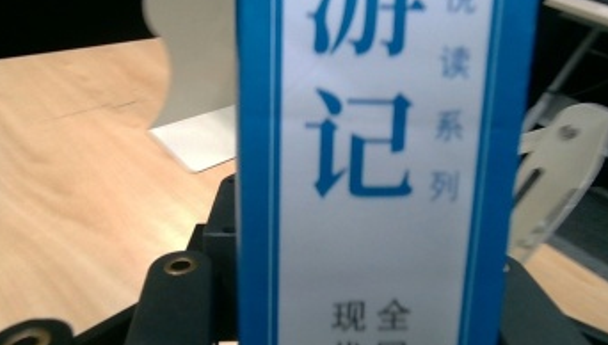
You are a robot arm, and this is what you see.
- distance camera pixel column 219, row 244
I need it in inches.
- Its depth is about 3 inches.
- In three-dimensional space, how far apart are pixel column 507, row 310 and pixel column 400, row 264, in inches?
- Looks like 1 inch.
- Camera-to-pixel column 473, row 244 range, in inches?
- I'd estimate 2 inches.
